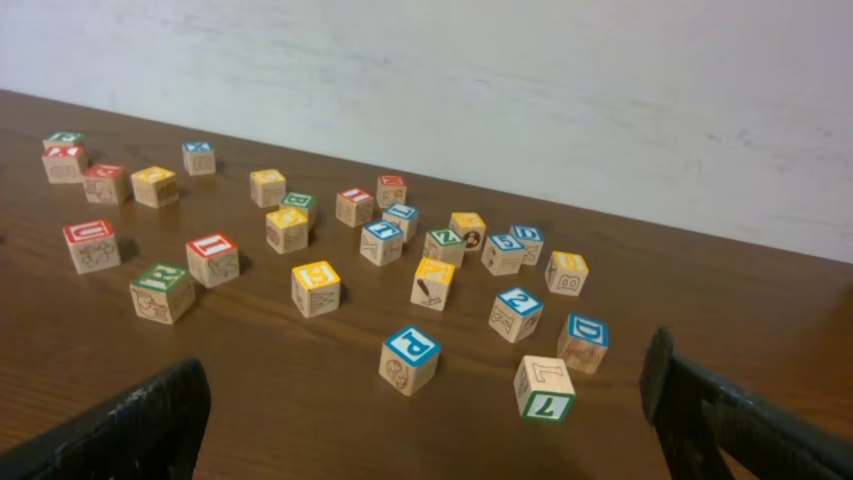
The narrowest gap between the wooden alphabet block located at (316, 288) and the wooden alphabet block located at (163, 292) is 7.1 cm.
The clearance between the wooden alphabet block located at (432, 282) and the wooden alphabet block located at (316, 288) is 6.3 cm.
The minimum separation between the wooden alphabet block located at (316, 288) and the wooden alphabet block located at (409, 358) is 6.9 cm.
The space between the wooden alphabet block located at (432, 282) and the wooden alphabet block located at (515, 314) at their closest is 3.8 cm.
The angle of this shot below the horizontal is 31°.
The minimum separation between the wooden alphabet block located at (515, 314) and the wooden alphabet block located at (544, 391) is 4.7 cm.
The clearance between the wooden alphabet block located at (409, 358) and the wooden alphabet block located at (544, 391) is 5.6 cm.
